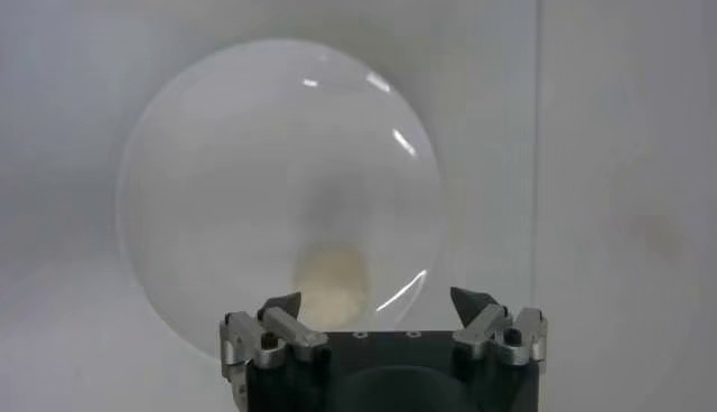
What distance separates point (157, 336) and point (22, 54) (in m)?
0.25

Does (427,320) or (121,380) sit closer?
(121,380)

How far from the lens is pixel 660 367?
0.60 m

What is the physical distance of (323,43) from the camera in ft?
1.26

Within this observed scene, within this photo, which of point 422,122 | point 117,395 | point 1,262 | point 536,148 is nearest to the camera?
point 1,262

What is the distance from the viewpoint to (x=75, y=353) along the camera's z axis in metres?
0.30

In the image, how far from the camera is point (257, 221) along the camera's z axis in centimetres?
35.5

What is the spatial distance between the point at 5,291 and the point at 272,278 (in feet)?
0.68

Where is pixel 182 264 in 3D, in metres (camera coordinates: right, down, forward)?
(-0.158, 0.046, 0.324)

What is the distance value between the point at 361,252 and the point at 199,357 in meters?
0.18

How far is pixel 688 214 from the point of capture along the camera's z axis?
0.62 metres

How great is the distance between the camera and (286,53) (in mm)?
348

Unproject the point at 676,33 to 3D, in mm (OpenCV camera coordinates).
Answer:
(515, -294, 599)

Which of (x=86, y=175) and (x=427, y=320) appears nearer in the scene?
(x=86, y=175)

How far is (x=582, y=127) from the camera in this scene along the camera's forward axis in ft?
1.72

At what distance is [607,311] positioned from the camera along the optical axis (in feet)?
1.81

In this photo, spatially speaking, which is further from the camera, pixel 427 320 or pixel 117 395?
pixel 427 320

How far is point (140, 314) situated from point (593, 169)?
1.940 ft

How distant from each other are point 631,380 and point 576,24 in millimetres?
546

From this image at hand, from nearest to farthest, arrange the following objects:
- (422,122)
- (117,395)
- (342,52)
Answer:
1. (117,395)
2. (342,52)
3. (422,122)

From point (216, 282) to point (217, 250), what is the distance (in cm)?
3.0

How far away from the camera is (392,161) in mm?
405

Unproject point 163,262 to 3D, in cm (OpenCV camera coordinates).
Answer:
(-17.1, 4.3, 31.7)
